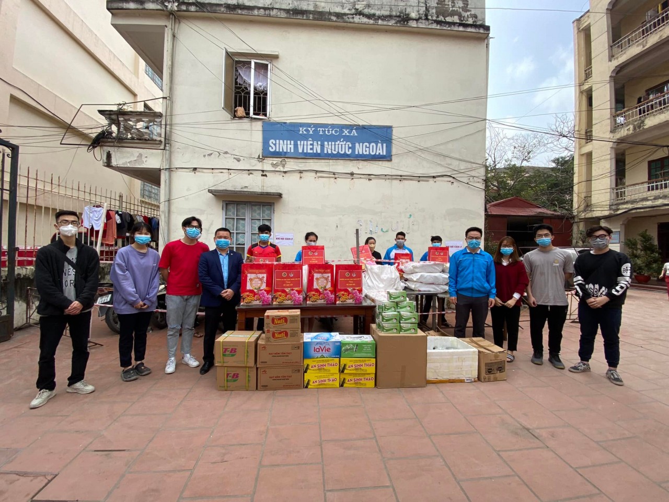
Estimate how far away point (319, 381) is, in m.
3.479
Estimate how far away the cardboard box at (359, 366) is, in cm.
347.9
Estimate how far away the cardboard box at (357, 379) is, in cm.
348.4
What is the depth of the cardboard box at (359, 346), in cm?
347.7
